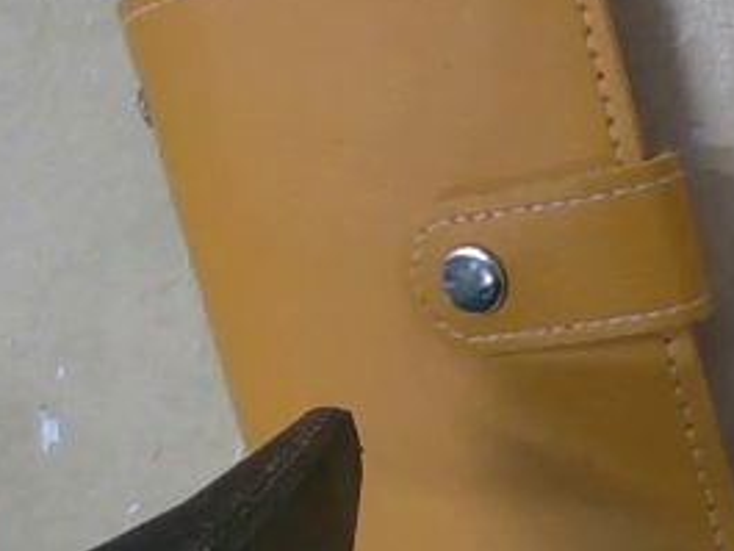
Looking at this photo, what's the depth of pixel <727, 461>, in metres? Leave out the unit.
0.17
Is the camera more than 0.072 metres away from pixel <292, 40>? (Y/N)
Y
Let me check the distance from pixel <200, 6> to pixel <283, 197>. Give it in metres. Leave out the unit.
0.03
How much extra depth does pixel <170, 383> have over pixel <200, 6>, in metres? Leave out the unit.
0.04
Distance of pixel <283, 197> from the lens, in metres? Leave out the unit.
0.18
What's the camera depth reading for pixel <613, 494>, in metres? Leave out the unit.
0.16
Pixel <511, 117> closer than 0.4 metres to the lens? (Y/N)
Y
